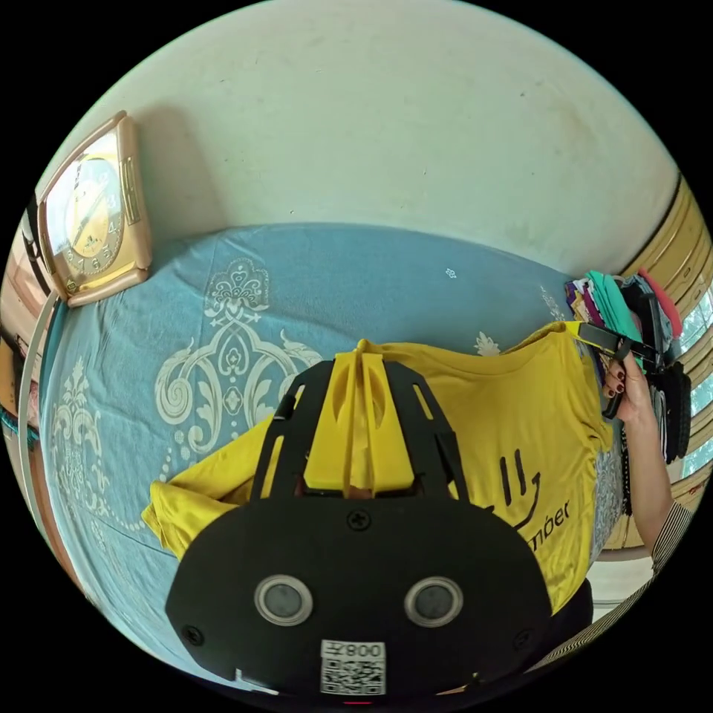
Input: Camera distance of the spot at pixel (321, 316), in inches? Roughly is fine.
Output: approximately 11 inches
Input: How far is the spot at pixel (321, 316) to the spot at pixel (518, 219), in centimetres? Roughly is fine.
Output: approximately 62 centimetres
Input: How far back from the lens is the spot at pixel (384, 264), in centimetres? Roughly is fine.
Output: approximately 36 centimetres
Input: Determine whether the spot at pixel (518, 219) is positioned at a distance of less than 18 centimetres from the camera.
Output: no
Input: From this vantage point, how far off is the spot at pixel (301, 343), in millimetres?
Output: approximately 271 millimetres
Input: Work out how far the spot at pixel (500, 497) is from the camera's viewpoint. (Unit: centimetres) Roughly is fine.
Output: approximately 22 centimetres
